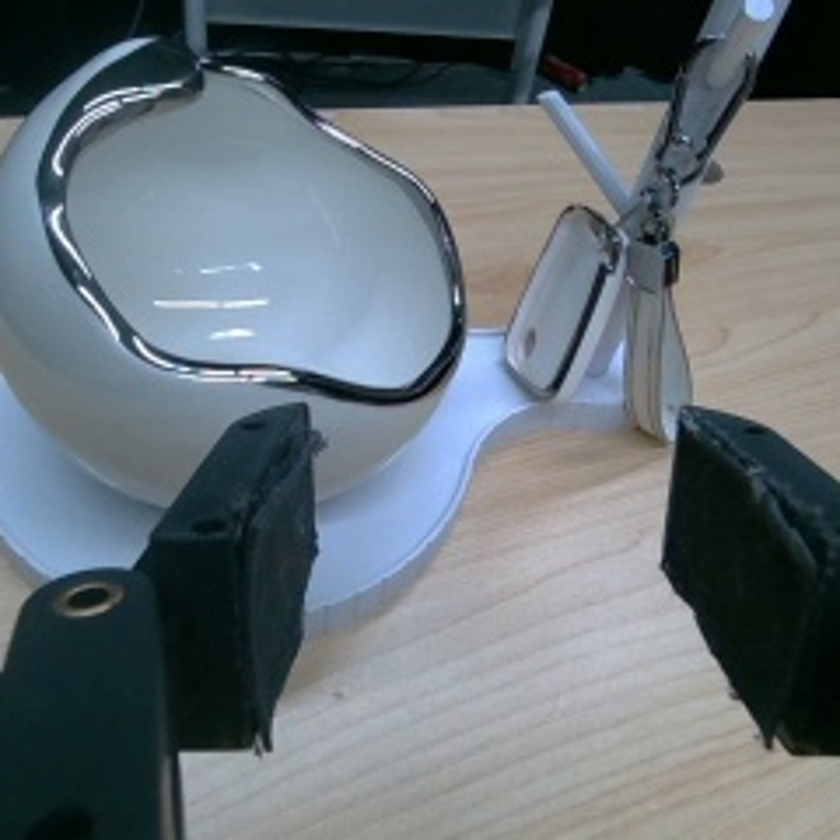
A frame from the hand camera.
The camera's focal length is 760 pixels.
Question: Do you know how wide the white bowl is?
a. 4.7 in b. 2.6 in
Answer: a

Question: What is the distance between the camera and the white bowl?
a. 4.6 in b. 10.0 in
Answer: b

